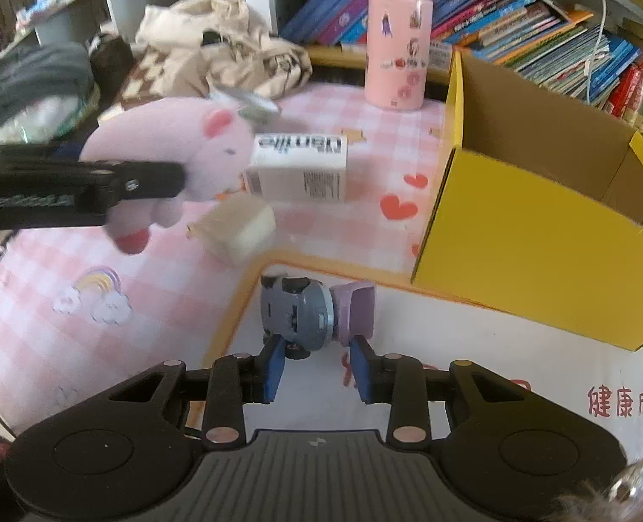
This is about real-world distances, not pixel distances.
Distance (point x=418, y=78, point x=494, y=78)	12.8 centimeters
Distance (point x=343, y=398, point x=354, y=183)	20.1 centimeters
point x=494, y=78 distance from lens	25.7 centimeters
